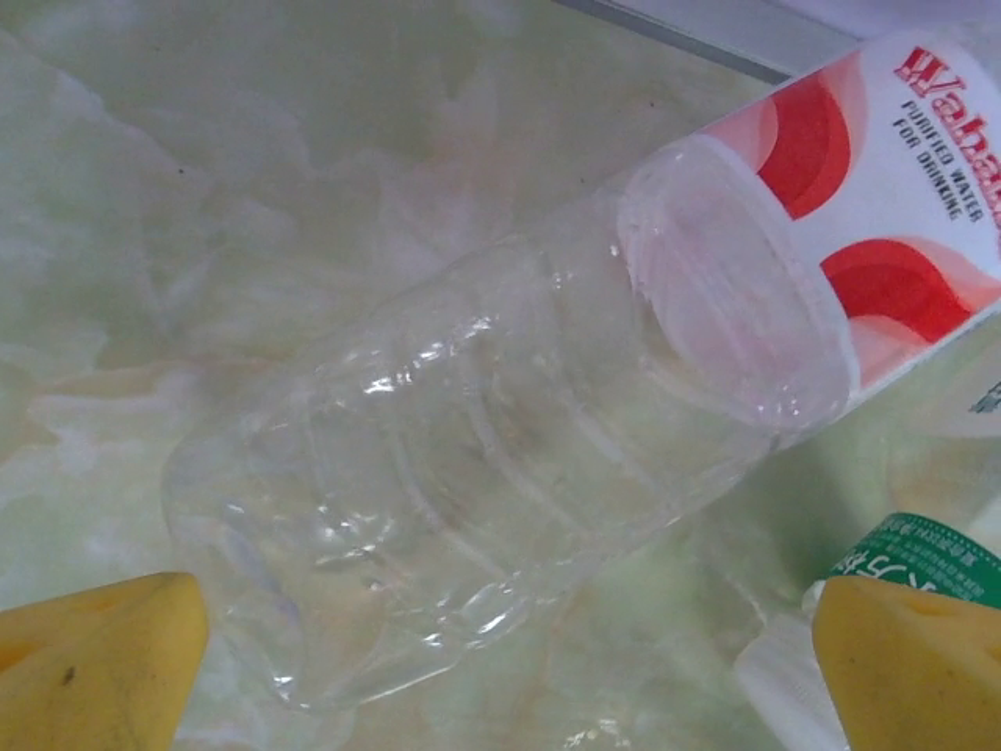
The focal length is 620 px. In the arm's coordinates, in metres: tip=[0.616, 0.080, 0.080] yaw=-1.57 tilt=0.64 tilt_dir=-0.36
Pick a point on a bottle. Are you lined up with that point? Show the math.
Bottle: at (454, 457)
Spot straight below the gripper: (449, 515)
Error right in the image ≈ 0.000 m
Error up in the image ≈ 0.014 m
Image right, in the arm's axes = (cos(yaw), sin(yaw)) = (cos(-1.57), sin(-1.57)) = (0.001, -1.000)
Image up, in the arm's axes = (-sin(yaw), cos(yaw)) = (1.000, 0.001)
Move = error right × image right + error up × image up = 0.000 × (0.001, -1.000) + 0.014 × (1.000, 0.001) = (0.014, 0.000) m
Target = tip + move = (0.616, 0.080) + (0.014, 0.000) = (0.630, 0.080) m
Length of the move = √(0.014² + 0.000²) = 0.014 m
Lined up (within 0.02 m)? 0.014 < 0.02, so yes
